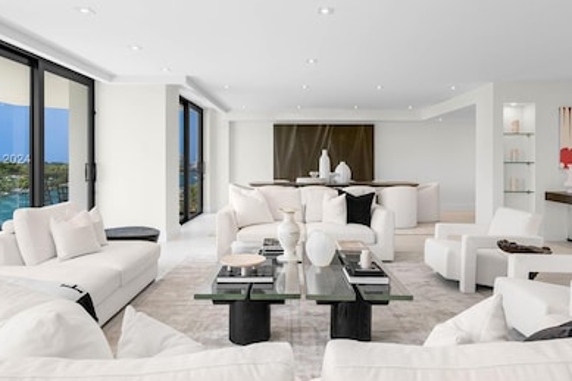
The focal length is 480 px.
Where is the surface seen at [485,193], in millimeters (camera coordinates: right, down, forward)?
(3127, 40, 7328)

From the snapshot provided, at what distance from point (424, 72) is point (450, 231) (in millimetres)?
2387

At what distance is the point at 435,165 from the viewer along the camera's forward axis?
11760mm

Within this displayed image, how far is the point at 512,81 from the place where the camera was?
6835 millimetres

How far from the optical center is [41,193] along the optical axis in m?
5.73

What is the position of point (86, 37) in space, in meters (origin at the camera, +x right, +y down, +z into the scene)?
(-1.97, -1.52, 4.78)

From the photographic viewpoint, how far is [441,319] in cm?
360

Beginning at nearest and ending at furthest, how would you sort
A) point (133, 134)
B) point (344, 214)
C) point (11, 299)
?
1. point (11, 299)
2. point (344, 214)
3. point (133, 134)

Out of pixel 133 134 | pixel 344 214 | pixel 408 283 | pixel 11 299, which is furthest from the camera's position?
pixel 133 134

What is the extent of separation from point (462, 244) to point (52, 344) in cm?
381

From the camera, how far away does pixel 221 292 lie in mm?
3053

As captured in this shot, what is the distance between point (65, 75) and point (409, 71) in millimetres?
4470

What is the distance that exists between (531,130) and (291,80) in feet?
12.3

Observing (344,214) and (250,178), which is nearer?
(344,214)

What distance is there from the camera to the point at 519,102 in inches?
275

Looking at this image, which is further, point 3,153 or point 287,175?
point 287,175

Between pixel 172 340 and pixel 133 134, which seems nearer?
pixel 172 340

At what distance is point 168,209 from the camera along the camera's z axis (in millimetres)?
7259

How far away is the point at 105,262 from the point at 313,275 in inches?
65.0

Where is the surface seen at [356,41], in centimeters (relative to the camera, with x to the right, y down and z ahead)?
(72, -150, 473)

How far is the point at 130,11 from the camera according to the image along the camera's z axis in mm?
3838

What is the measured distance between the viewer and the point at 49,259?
3.94 metres

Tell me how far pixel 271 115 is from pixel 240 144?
108cm
